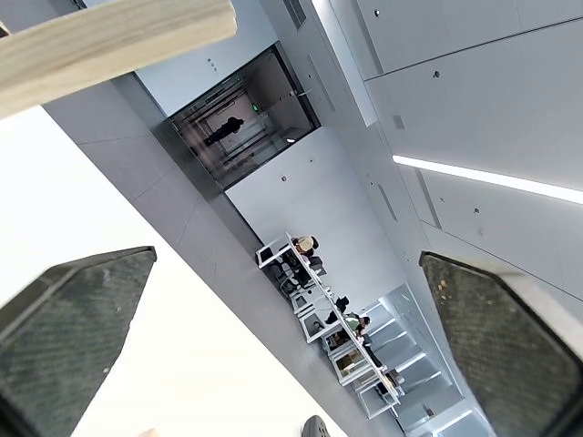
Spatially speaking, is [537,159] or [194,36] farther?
[537,159]

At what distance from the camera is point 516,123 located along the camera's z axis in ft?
5.250

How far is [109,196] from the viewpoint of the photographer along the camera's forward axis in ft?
1.275

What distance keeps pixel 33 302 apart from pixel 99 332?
1.9 centimetres

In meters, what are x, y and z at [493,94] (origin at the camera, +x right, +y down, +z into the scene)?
(1.192, -0.830, 1.617)

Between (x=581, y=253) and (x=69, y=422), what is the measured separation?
2460mm

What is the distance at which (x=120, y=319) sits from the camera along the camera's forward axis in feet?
0.254

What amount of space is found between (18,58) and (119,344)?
0.135 metres

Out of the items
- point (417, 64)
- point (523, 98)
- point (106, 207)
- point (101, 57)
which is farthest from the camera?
point (417, 64)

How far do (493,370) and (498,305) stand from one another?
0.052 feet

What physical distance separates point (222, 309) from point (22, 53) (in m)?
0.435

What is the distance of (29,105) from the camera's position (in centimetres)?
12.8

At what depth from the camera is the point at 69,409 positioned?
62 millimetres

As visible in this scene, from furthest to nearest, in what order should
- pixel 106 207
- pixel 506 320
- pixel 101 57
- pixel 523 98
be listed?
pixel 523 98 → pixel 106 207 → pixel 101 57 → pixel 506 320

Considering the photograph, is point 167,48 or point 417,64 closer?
point 167,48

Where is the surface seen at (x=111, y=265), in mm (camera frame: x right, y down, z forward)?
(-47, 8, 73)

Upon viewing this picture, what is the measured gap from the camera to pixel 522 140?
1.621m

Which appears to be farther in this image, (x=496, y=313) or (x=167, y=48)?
(x=167, y=48)

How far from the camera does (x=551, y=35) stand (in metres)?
1.183

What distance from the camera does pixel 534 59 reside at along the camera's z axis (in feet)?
4.303

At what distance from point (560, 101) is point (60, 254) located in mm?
1970

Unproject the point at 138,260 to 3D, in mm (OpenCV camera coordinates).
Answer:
(-46, 8, 85)

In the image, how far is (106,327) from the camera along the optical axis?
0.072 meters
